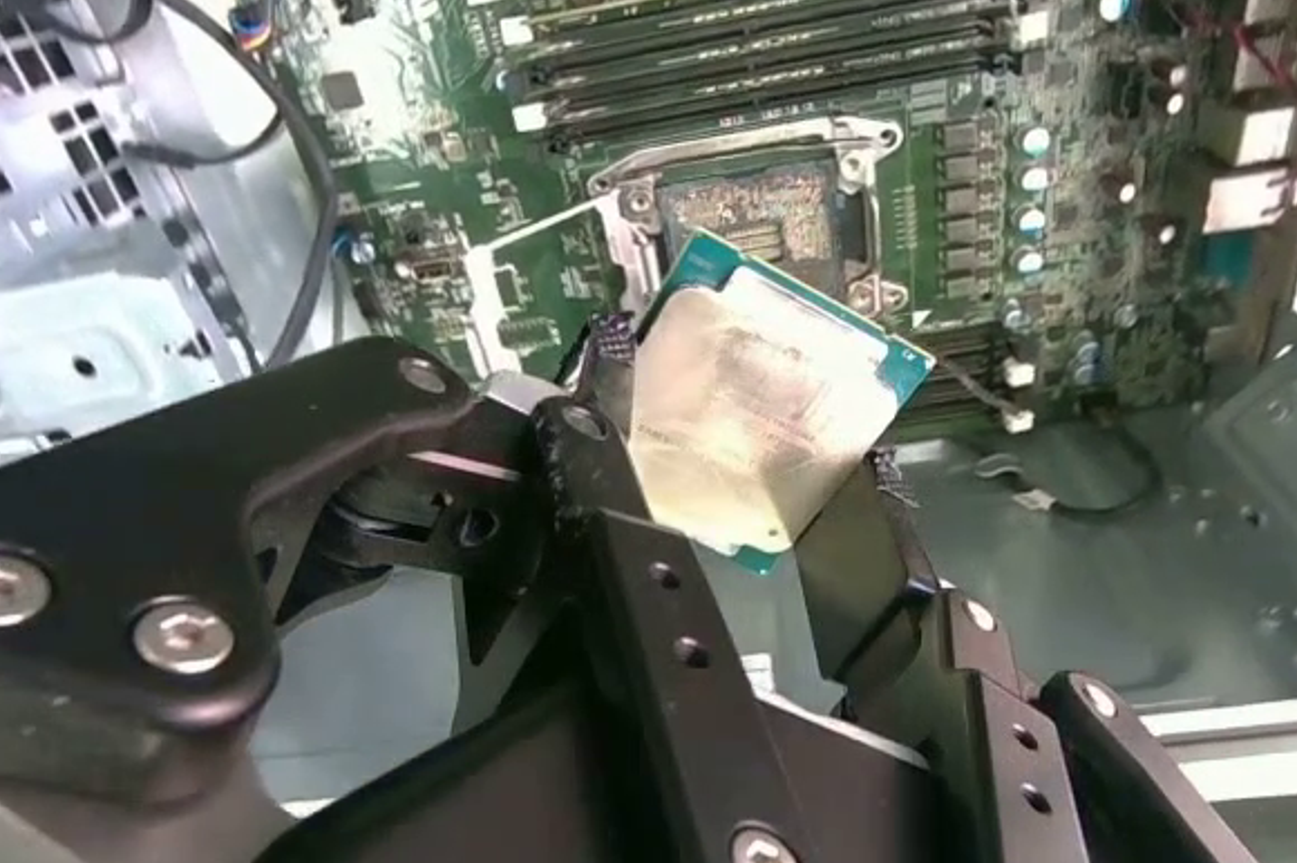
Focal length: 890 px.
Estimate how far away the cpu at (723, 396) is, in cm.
15.1
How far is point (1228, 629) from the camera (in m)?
0.251
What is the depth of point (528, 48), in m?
0.262
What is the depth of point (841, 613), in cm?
13.5
